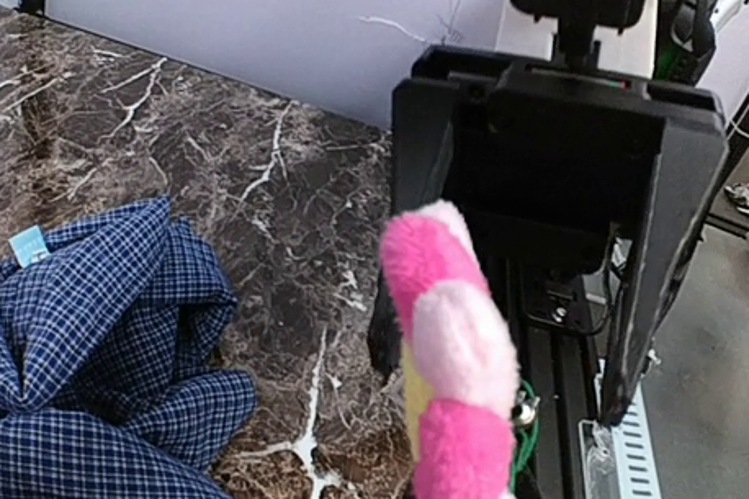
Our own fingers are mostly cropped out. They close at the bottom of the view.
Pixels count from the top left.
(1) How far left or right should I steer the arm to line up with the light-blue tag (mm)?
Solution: Left 229 mm
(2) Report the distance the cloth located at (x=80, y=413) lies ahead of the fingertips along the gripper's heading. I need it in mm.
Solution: 73 mm
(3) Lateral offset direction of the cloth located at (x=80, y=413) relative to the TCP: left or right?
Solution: Left
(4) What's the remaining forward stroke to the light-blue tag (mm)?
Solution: 150 mm
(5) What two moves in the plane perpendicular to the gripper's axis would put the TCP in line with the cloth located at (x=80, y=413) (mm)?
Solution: Left 158 mm and down 79 mm
